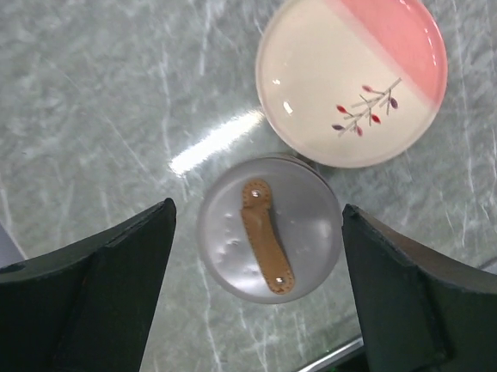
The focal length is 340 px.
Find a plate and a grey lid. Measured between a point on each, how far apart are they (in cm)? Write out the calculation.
Plate: at (352, 69), depth ≈ 37.4 cm
Grey lid: at (305, 213), depth ≈ 23.4 cm
Gap in the image plane ≈ 15.7 cm
Depth gap = 37.4 - 23.4 = 14.0 cm
Straight-line distance = √(gap in the image plane² + depth gap²) = √(15.7² + 14.0²) = 21.0 cm
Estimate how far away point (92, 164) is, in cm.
40.4
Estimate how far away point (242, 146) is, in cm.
39.4
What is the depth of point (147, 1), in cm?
38.5
